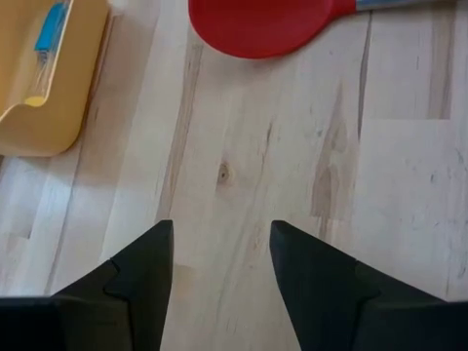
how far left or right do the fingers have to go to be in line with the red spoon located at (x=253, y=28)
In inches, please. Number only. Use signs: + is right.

1.2

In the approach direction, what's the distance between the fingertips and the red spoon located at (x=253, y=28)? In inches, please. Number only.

5.7

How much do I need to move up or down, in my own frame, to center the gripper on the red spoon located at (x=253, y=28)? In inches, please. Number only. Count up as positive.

3.1

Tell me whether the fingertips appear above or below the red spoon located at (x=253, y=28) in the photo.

below

